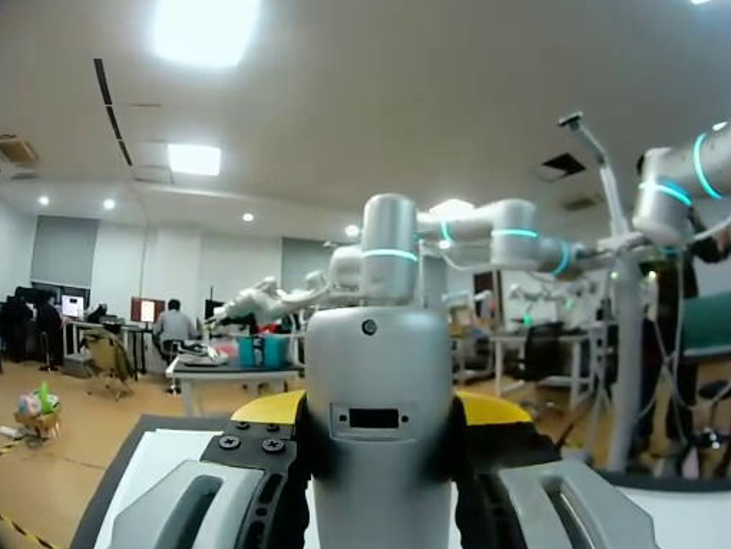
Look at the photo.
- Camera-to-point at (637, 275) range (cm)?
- 69 centimetres
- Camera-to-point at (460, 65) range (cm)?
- 162 centimetres
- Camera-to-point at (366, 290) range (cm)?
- 50 centimetres
